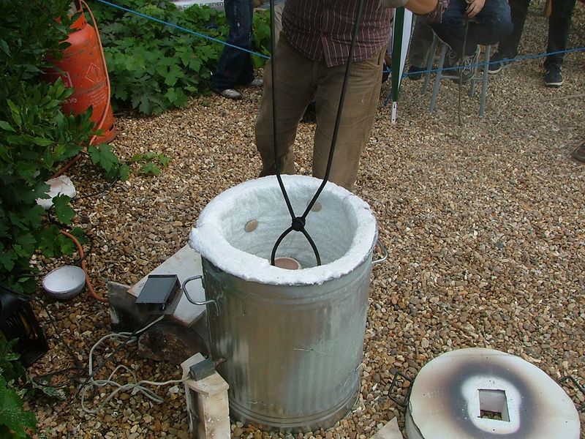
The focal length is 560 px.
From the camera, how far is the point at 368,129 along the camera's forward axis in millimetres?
2869

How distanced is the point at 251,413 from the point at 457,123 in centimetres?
349

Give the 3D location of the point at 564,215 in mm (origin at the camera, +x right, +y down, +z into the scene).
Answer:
(1836, -27, 3760)

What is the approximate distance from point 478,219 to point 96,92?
280 cm

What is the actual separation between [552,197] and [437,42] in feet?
6.24

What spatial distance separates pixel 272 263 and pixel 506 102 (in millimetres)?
4055

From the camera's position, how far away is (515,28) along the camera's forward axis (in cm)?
586

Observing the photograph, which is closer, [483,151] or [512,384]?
[512,384]

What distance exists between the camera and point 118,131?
4.42m

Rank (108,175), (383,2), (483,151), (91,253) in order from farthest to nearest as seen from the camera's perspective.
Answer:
(483,151), (108,175), (91,253), (383,2)

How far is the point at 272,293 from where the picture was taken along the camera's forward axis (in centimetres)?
175

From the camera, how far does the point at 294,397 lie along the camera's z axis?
2.11 meters

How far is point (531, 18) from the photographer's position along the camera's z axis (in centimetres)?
718

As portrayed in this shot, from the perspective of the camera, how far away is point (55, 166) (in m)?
3.88

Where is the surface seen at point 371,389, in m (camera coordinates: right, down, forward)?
(0.36, 0.77, 2.53)

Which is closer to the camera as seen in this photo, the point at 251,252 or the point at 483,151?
the point at 251,252

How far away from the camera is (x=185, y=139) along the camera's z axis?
14.4 feet

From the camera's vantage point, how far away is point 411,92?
17.7 feet

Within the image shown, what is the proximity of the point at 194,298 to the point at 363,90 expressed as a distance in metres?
1.27

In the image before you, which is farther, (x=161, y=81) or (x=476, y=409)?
(x=161, y=81)

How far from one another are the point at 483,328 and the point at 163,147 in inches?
105

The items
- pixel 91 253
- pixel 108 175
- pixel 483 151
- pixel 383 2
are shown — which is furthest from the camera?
pixel 483 151

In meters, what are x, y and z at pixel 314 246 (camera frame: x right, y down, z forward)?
(0.07, 0.09, 1.91)
